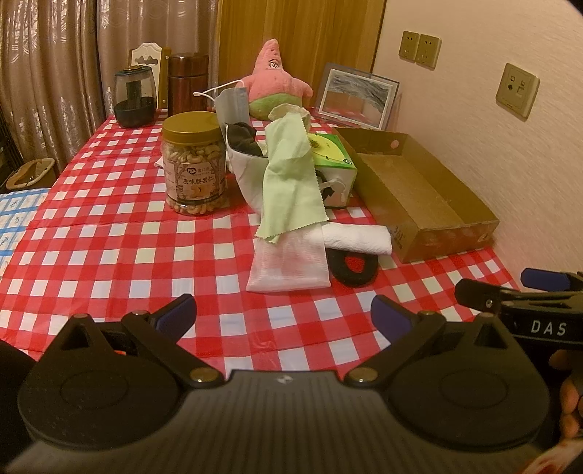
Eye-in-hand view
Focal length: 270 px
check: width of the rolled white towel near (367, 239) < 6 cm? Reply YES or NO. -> YES.
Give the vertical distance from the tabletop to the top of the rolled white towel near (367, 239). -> It reaches 4.3 cm.
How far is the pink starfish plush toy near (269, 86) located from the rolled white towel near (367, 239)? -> They're about 51.9 cm apart.
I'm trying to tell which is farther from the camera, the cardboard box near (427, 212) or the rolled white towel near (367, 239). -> The cardboard box is the more distant one.
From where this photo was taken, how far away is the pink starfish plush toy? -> It's roughly 64.9 cm from the lens.
